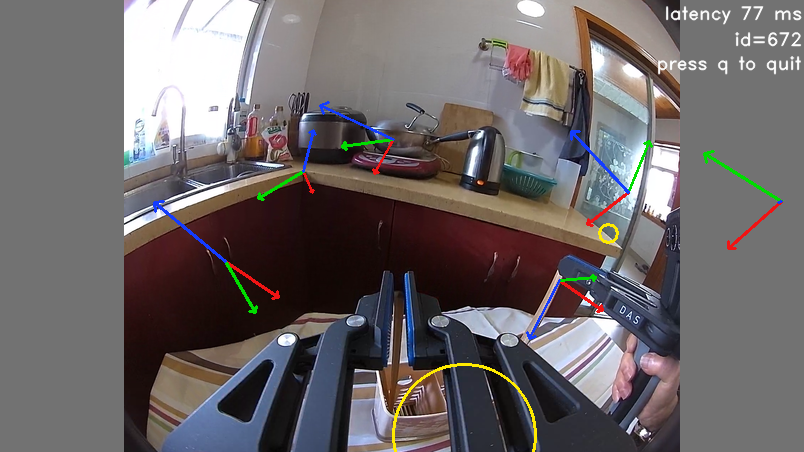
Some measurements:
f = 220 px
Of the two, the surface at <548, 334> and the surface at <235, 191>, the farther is the surface at <235, 191>.
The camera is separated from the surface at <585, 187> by 995 mm.
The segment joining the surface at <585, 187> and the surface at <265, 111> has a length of 1854 mm.
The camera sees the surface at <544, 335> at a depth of 391 mm.
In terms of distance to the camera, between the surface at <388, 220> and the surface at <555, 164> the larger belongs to the surface at <555, 164>.
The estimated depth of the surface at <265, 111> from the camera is 833 mm.
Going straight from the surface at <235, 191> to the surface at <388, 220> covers 463 mm.
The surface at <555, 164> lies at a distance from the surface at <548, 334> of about 913 mm.
